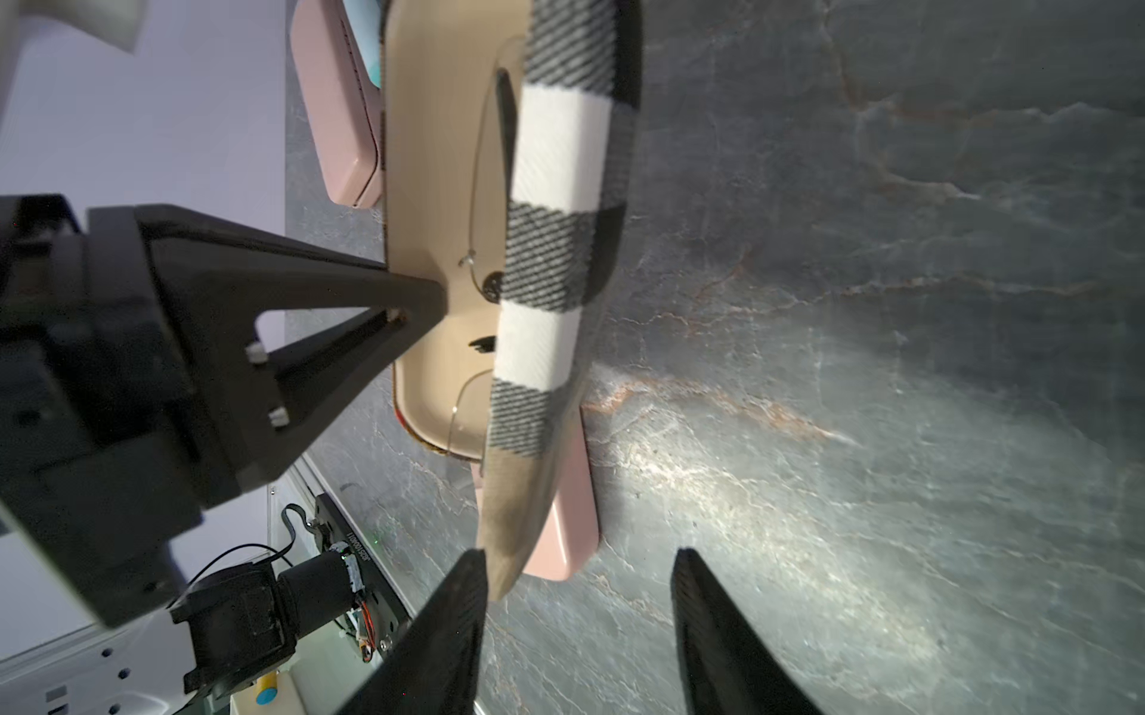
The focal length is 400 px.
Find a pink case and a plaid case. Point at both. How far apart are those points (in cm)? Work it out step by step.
Pink case: pixel (340, 95), depth ≈ 28.2 cm
Plaid case: pixel (582, 61), depth ≈ 5.9 cm
Difference in the image plane ≈ 20.9 cm
Depth difference = 28.2 - 5.9 = 22.3 cm
Straight-line distance = sqrt(difference in the image plane^2 + depth difference^2) = sqrt(20.9^2 + 22.3^2) = 30.6 cm
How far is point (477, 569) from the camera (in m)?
0.09
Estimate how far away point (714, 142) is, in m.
0.16
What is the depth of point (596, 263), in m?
0.07
